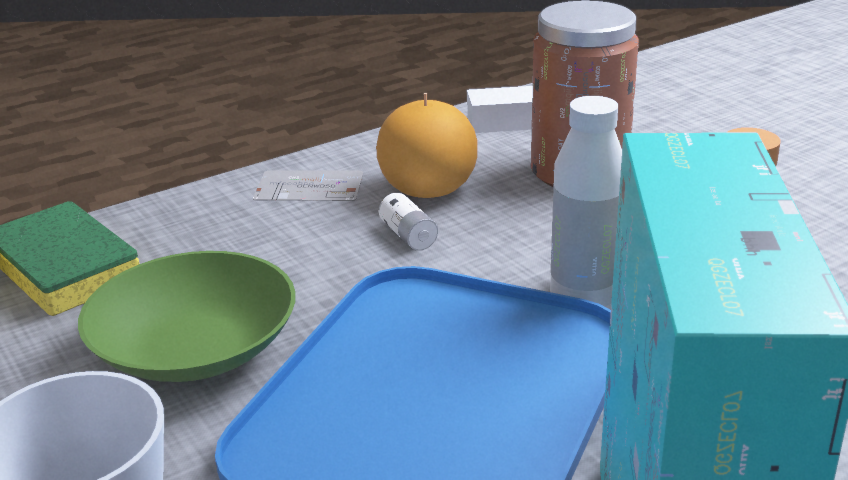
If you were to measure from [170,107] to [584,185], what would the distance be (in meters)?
2.692

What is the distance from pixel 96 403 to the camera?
0.530 metres

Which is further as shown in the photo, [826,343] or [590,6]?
[590,6]

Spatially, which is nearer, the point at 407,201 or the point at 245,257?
the point at 245,257

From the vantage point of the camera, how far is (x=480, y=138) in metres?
0.956

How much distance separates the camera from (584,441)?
0.583 meters

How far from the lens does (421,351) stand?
66.9 cm

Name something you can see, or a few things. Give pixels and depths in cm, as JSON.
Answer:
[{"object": "battery", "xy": [408, 221], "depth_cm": 77.6}, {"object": "bottle", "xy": [586, 202], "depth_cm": 67.0}]

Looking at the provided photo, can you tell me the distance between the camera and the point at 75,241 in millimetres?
762

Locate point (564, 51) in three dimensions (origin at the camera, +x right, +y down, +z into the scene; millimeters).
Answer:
(107, -144, 801)

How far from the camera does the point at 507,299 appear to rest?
0.718 m

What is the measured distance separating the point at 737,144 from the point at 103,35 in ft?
11.963

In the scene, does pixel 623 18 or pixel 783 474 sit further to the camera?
pixel 623 18

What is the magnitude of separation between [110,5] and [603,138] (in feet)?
11.805

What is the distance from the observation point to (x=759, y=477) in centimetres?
36.5

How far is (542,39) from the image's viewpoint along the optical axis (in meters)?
0.820

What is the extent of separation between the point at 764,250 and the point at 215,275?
0.436 meters

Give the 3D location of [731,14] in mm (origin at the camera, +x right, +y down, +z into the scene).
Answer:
(1111, -815, 3786)
